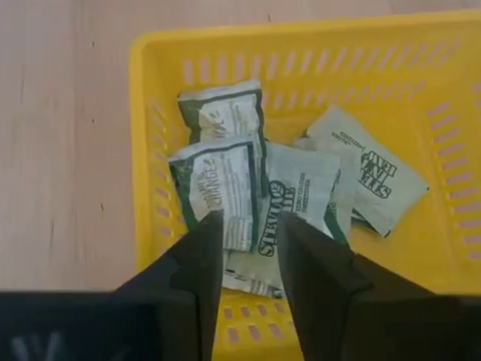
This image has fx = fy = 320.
Should a helper move the yellow tray @ (431,74) left or right, as seen here, to put it in line with the gripper?
A) right
B) left
Answer:
B
Does the distance from the fingertips to the green packet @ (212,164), in a straight line, come to more than 20 millimetres?
A) No
B) Yes
Answer:
B
On the screen, to get to the green packet, which vertical direction does the yellow tray @ (431,74) need to take?
A) up
B) down
Answer:
B
